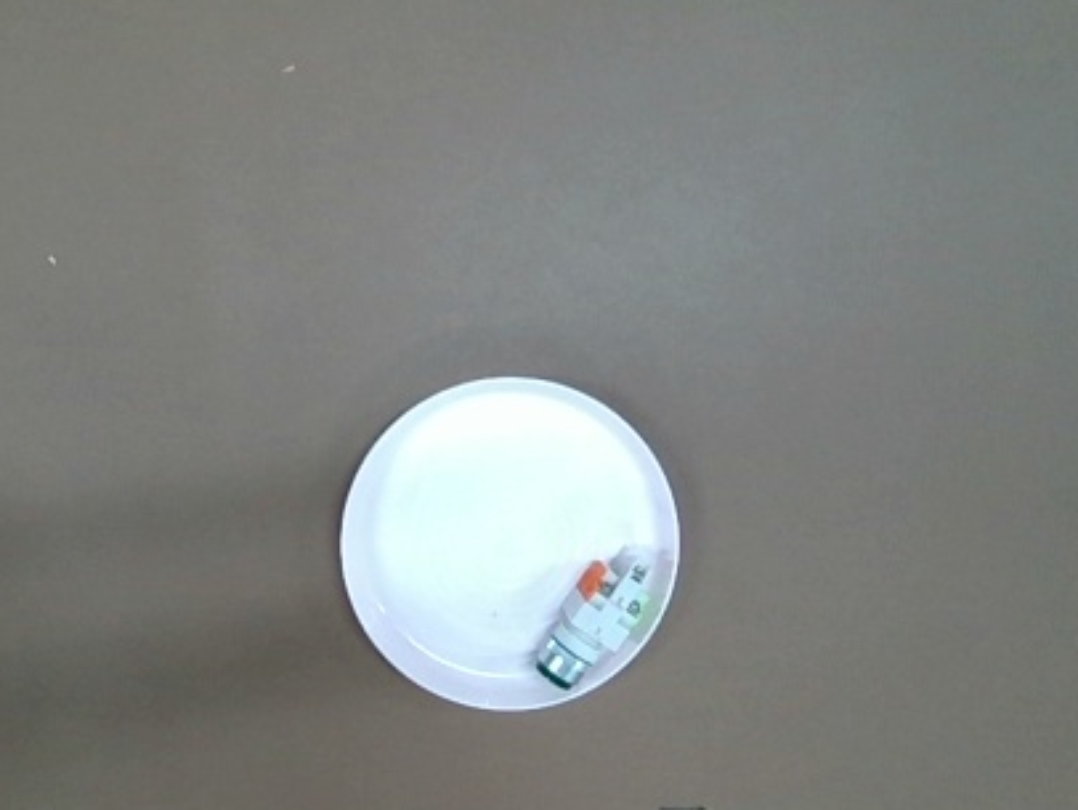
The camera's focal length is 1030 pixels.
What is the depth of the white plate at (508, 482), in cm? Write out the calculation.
Actual span ≈ 18.4 cm
Opposite edges: (391, 662), (628, 425)
Apparent span = √((628 − 391)² + (662 − 425)²) = 335 px
Distance = focal length × actual span ÷ apparent span = 1030 × 18.4 ÷ 335 = 56.6 cm
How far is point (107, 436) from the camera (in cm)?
57.7
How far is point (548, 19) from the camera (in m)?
0.548
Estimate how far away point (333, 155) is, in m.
0.558
